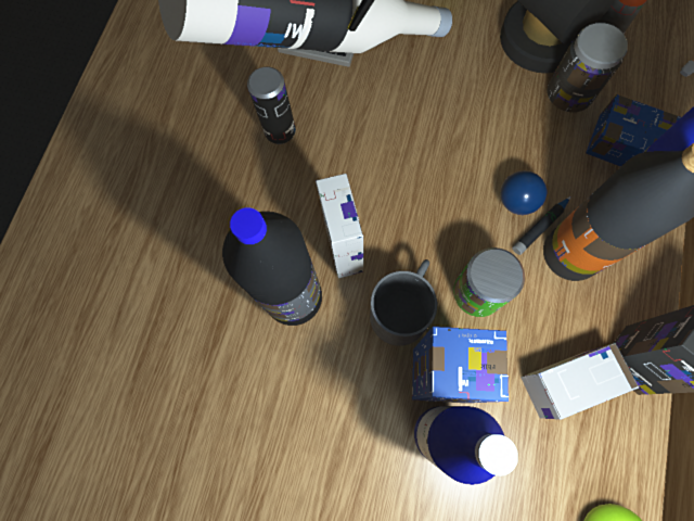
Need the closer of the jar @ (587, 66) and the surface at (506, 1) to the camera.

The jar @ (587, 66) sits closer.

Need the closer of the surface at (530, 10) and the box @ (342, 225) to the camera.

The box @ (342, 225) sits closer.

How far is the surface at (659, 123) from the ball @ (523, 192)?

~24.5 cm

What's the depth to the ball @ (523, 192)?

About 71.5 cm.

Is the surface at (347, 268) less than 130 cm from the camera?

Yep

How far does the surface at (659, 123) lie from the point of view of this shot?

Approximately 74.6 cm.

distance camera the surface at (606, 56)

It's 70.5 cm away.

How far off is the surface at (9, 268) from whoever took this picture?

The surface at (9, 268) sits about 77.4 cm away.

